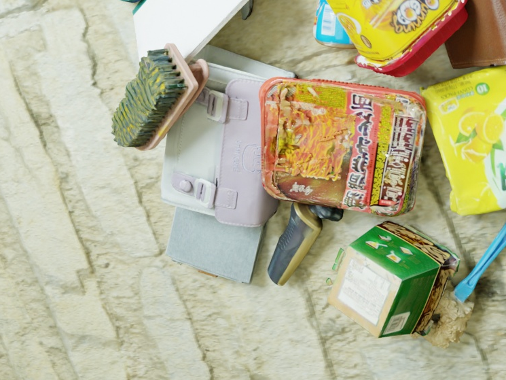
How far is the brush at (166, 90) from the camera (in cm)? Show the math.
Edges: (175, 45), (120, 146)
Physical size across the view ≈ 13.0 cm
Size in the image = √((175 − 120)² + (146 − 45)²) = 115 px
Focal length ≈ 620 px
Distance from the camera = focal length × physical size ÷ size in the image = 620 × 13.0 ÷ 115 = 70.1 cm
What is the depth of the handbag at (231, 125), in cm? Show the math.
Edges: (237, 54), (216, 219)
Physical size across the view ≈ 20.9 cm
Size in the image = √((237 − 216)² + (219 − 54)²) = 166 px
Distance from the camera = focal length × physical size ÷ size in the image = 620 × 20.9 ÷ 166 = 78.1 cm
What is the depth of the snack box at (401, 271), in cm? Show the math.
Edges: (416, 231), (365, 329)
Physical size across the view ≈ 13.1 cm
Size in the image = √((416 − 365)² + (329 − 231)²) = 110 px
Distance from the camera = focal length × physical size ÷ size in the image = 620 × 13.1 ÷ 110 = 73.8 cm
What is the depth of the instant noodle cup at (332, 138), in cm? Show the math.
Edges: (261, 147), (422, 147)
Physical size across the view ≈ 18.7 cm
Size in the image = 422 − 261 = 161 px
Distance from the camera = focal length × physical size ÷ size in the image = 620 × 18.7 ÷ 161 = 72.0 cm
